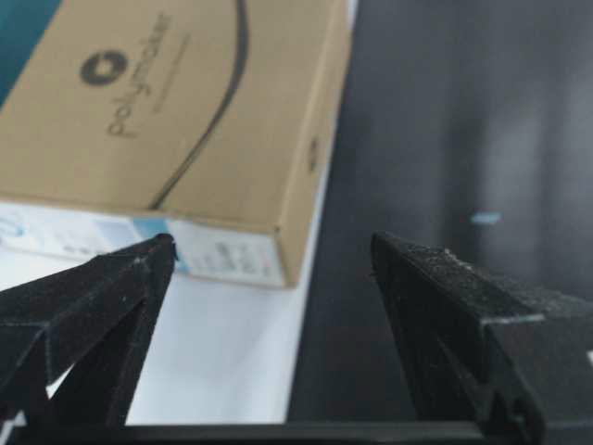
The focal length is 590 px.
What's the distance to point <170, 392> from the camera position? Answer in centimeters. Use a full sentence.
The estimated depth of point <170, 392> from the camera is 35.2 centimeters.
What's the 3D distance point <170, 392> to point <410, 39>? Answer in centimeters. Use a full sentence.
The distance of point <170, 392> from point <410, 39> is about 34.2 centimeters.
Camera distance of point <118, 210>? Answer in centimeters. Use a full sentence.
Point <118, 210> sits 33.5 centimeters from the camera.
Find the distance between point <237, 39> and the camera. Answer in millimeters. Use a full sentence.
Point <237, 39> sits 400 millimeters from the camera.
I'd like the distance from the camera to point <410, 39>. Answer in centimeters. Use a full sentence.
The depth of point <410, 39> is 49.8 centimeters.
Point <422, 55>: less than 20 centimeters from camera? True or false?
false
